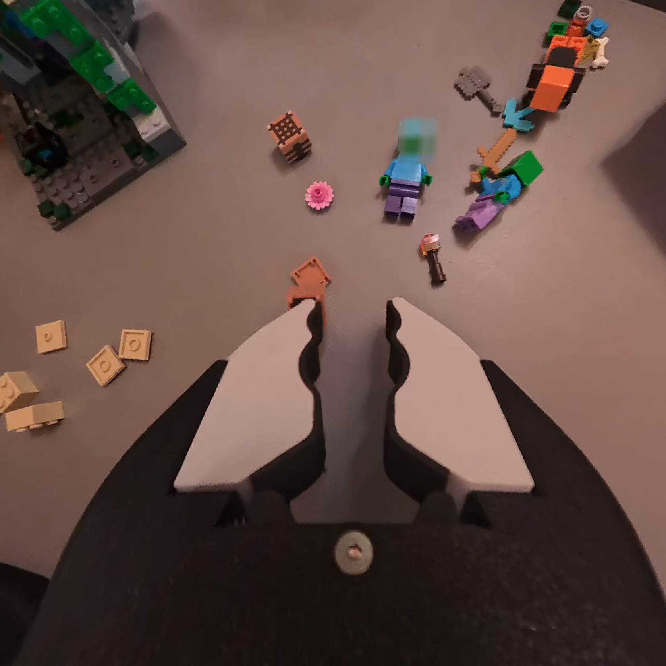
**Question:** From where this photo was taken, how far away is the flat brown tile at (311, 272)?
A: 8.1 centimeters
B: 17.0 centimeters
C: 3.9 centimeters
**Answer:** B

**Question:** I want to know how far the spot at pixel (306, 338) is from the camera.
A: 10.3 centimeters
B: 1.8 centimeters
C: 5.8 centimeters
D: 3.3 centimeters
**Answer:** A

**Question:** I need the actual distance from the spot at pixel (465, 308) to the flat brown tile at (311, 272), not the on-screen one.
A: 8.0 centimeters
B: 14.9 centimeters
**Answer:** A

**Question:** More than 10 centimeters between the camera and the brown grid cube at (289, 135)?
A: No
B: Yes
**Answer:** B

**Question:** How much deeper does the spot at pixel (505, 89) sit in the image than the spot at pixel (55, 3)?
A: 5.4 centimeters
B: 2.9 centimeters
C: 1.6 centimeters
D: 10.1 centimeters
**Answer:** B

